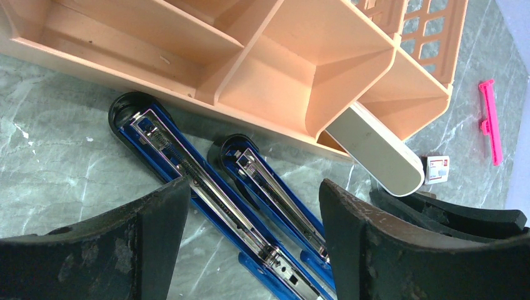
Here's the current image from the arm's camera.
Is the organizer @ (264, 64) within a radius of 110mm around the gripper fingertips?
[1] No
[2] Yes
[2]
